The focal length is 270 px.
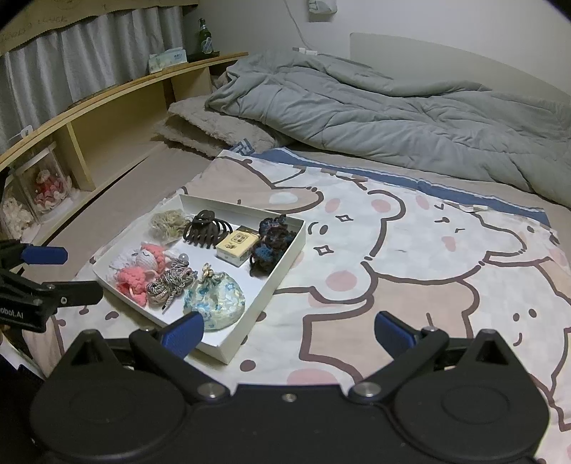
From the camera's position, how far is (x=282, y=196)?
1.994 ft

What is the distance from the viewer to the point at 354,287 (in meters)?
0.398

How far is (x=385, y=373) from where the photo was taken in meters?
0.062

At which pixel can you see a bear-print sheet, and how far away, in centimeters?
(409,279), 40.2 centimeters

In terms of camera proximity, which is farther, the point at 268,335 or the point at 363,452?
the point at 268,335

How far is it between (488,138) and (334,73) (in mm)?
619

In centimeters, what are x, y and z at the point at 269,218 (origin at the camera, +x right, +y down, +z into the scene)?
(-3.6, -4.8, 43.5)

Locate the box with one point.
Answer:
(282, 260)

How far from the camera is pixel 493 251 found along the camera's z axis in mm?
419

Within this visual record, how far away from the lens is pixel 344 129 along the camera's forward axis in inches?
29.32

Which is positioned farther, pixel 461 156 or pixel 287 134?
pixel 287 134

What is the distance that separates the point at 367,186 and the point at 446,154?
0.320m

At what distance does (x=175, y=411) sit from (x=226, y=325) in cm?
32.5

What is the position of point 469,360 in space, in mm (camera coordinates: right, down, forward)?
(53, 33, 60)

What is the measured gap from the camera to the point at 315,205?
0.568 m

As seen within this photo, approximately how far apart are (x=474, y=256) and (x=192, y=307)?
0.497m

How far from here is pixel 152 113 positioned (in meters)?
1.029

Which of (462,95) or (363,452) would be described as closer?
(363,452)

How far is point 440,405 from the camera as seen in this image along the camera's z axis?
4.5 centimetres
